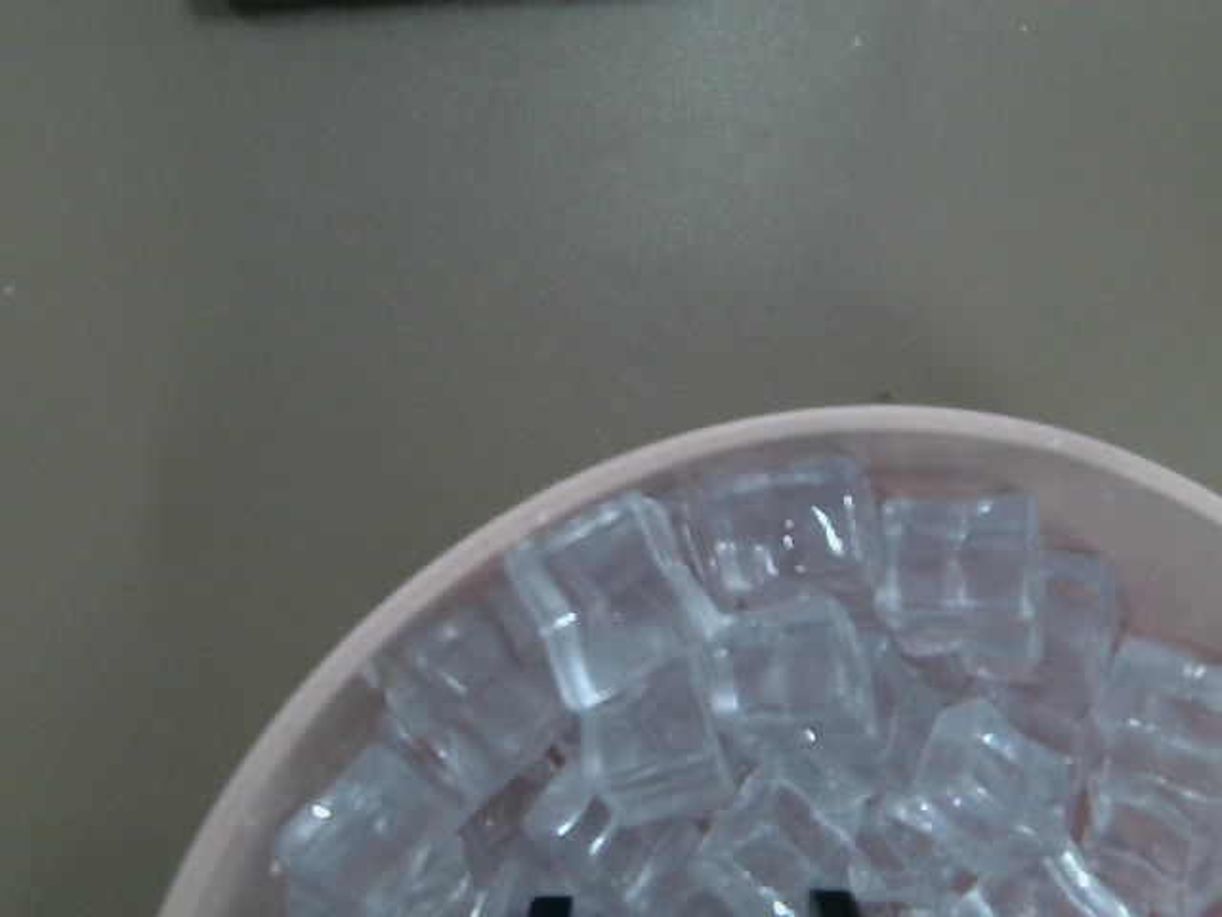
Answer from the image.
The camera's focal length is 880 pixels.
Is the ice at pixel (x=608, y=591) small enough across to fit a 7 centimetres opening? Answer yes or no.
yes
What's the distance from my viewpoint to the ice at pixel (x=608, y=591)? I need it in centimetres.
approximately 16.6 centimetres
